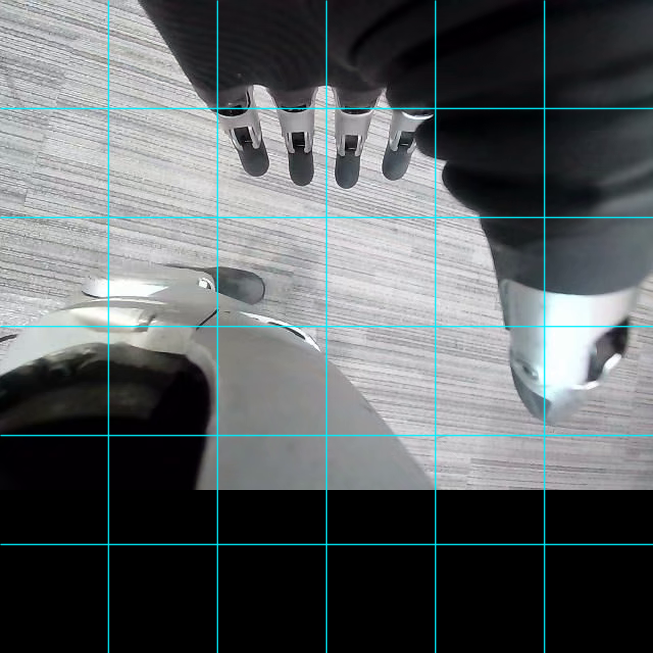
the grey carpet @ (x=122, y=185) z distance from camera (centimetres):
55.2
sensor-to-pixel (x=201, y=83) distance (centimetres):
9.1
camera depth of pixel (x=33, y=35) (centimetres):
52.6
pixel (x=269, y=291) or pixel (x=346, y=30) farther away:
pixel (x=269, y=291)
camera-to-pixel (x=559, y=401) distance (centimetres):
10.4
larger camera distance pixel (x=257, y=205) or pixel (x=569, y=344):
pixel (x=257, y=205)
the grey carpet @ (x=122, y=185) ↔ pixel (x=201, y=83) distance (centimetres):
57.5
